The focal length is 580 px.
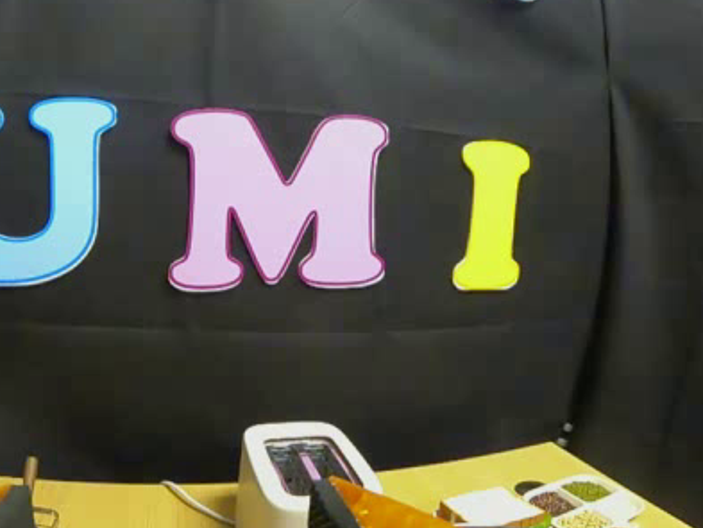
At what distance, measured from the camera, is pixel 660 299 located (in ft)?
3.547

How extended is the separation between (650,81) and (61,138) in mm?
1146

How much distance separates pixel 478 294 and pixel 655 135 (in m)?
0.545

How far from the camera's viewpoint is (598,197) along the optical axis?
1.156 m

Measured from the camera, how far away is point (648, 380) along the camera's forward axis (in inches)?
42.87

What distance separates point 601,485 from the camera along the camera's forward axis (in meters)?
0.762

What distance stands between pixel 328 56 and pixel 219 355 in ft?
1.913

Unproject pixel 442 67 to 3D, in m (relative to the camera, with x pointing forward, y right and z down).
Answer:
(0.980, 0.180, -0.388)

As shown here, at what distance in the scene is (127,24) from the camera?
2.541 feet

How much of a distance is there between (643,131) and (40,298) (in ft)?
3.942

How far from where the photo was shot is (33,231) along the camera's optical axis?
769 millimetres

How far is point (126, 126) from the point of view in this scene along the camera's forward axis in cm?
80.1

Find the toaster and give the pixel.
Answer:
(294,478)

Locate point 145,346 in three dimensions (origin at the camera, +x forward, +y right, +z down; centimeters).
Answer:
(86.1, -31.7, 15.1)

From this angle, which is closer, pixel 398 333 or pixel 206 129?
pixel 206 129

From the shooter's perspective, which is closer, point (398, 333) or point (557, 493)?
point (557, 493)

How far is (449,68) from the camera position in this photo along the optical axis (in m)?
0.986

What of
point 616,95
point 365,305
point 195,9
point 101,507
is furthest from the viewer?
point 616,95
